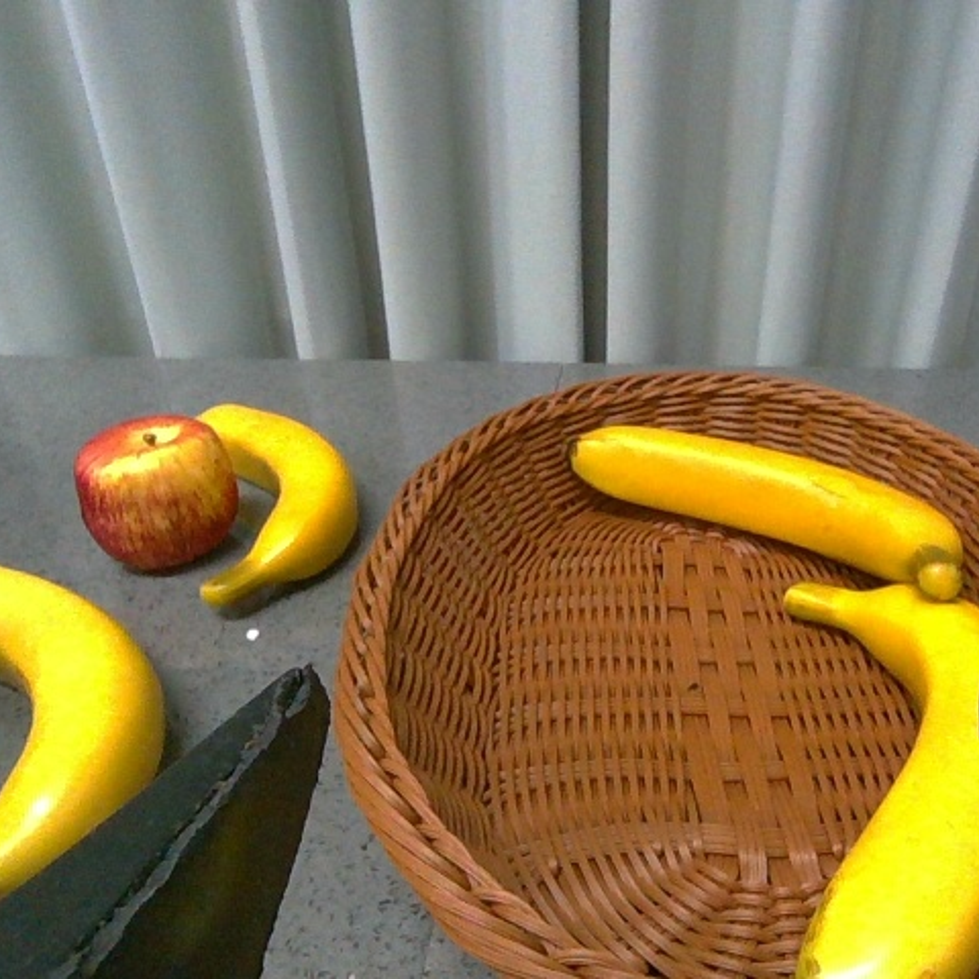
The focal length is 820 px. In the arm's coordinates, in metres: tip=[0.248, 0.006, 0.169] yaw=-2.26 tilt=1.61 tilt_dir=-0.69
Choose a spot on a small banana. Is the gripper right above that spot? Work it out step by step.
Small banana: at (918, 902)
Going straight down, the gripper lands: below the picture
Gap right in the picture ≈ 0.074 m
Gap up in the picture ≈ 0.048 m
Picture right, in the arm's axes = (cos(yaw), sin(yaw)) = (cos(-2.26), sin(-2.26)) = (-0.636, -0.772)
Picture up, in the arm's axes = (-sin(yaw), cos(yaw)) = (0.772, -0.636)
Move = gap right · picture right + gap up · picture up = 0.074 · (-0.636, -0.772) + 0.048 · (0.772, -0.636) = (-0.010, -0.088) m
Goal = tip + move = (0.248, 0.006) + (-0.010, -0.088) = (0.238, -0.082) m
Length of the move = √((-0.010)² + (-0.088)²) = 0.089 m
Lined up (within 0.02 m)? 0.089 ≥ 0.02, so no
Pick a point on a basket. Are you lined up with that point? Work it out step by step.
Basket: at (614, 765)
Going straight down, the gripper lands: below the picture
Gap right in the picture ≈ 0.005 m
Gap up in the picture ≈ 0.123 m
Picture right, in the arm's axes = (cos(yaw), sin(yaw)) = (cos(-2.26), sin(-2.26)) = (-0.636, -0.772)
Picture up, in the arm's axes = (-sin(yaw), cos(yaw)) = (0.772, -0.636)
Move = gap right · picture right + gap up · picture up = 0.005 · (-0.636, -0.772) + 0.123 · (0.772, -0.636) = (0.092, -0.082) m
Goal = tip + move = (0.248, 0.006) + (0.092, -0.082) = (0.340, -0.076) m
Length of the move = √(0.092² + (-0.082)²) = 0.123 m
Lined up (within 0.02 m)? 0.123 ≥ 0.02, so no
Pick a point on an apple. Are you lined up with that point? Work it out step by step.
Apple: at (151, 478)
Going straight down, the gripper lands: below the picture
Gap right in the picture ≈ -0.198 m
Gap up in the picture ≈ 0.249 m
Picture right, in the arm's axes = (cos(yaw), sin(yaw)) = (cos(-2.26), sin(-2.26)) = (-0.636, -0.772)
Picture up, in the arm's axes = (-sin(yaw), cos(yaw)) = (0.772, -0.636)
Move = gap right · picture right + gap up · picture up = -0.198 · (-0.636, -0.772) + 0.249 · (0.772, -0.636) = (0.318, -0.006) m
Goal = tip + move = (0.248, 0.006) + (0.318, -0.006) = (0.566, 0.000) m
Length of the move = √(0.318² + (-0.006)²) = 0.318 m
Lined up (within 0.02 m)? 0.318 ≥ 0.02, so no
